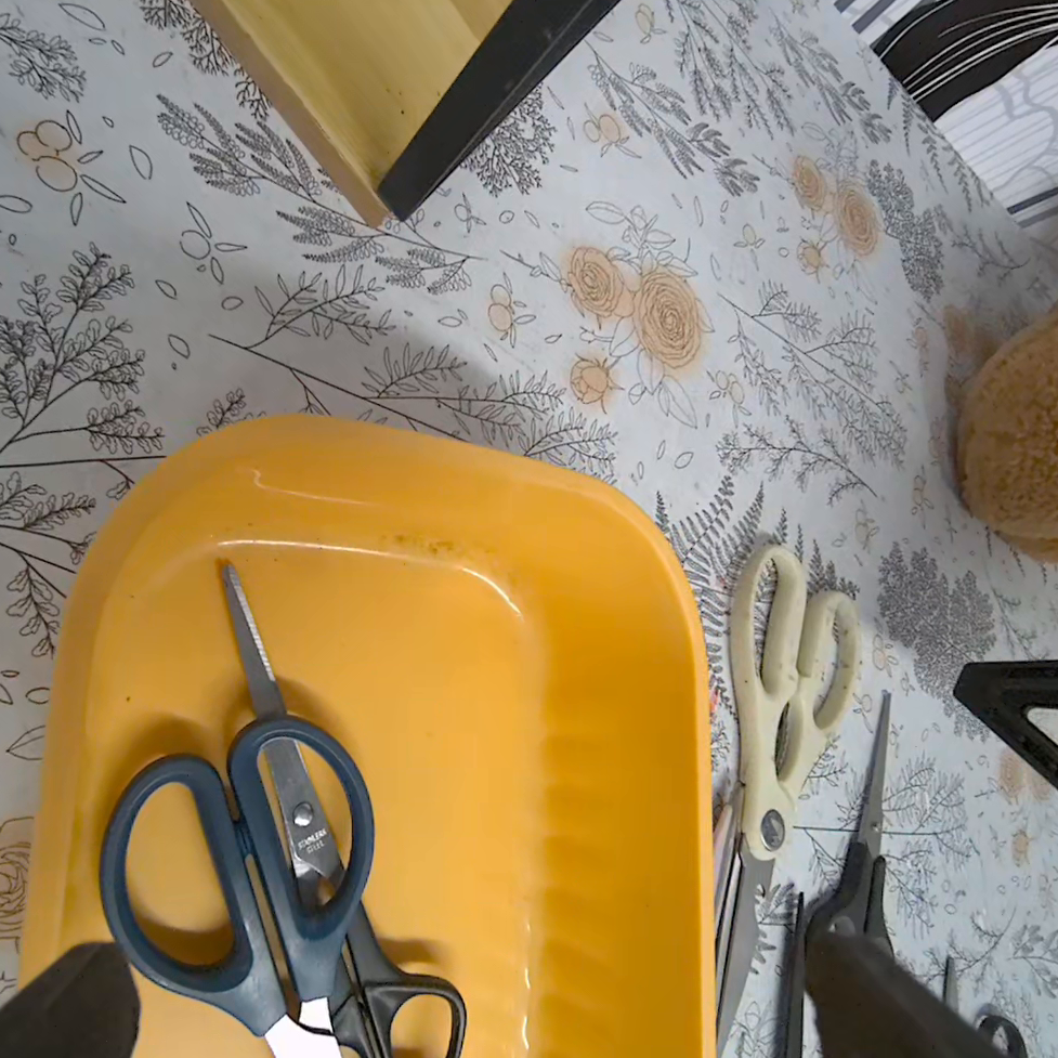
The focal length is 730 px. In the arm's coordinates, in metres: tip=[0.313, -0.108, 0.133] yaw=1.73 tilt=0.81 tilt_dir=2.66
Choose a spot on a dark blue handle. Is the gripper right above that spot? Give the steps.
Dark blue handle: pixel (237, 981)
Going straight down, the gripper lands at: (232, 828)
Error right in the picture ≈ 0.003 m
Error up in the picture ≈ -0.034 m
Picture right, in the arm's axes = (cos(yaw), sin(yaw)) = (cos(1.73), sin(1.73)) = (-0.159, 0.987)
Picture up, in the arm's axes = (-sin(yaw), cos(yaw)) = (-0.987, -0.159)
Move = error right × picture right + error up × picture up = 0.003 × (-0.159, 0.987) + (-0.034) × (-0.987, -0.159) = (0.033, 0.008) m
Target = tip + move = (0.313, -0.108) + (0.033, 0.008) = (0.346, -0.100) m
Distance to move = √(0.033² + 0.008²) = 0.034 m
Lined up (within 0.02 m)? 0.034 ≥ 0.02, so no
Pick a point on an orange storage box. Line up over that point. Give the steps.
Orange storage box: pixel (468, 589)
Going straight down, the gripper lands at: (232, 828)
Error right in the picture ≈ 0.078 m
Error up in the picture ≈ 0.061 m
Picture right, in the arm's axes = (cos(yaw), sin(yaw)) = (cos(1.73), sin(1.73)) = (-0.159, 0.987)
Picture up, in the arm's axes = (-sin(yaw), cos(yaw)) = (-0.987, -0.159)
Move = error right × picture right + error up × picture up = 0.078 × (-0.159, 0.987) + 0.061 × (-0.987, -0.159) = (-0.073, 0.067) m
Target = tip + move = (0.313, -0.108) + (-0.073, 0.067) = (0.240, -0.041) m
Distance to move = √((-0.073)² + 0.067²) = 0.099 m
Lined up before moving (within 0.02 m)? 0.099 ≥ 0.02, so no
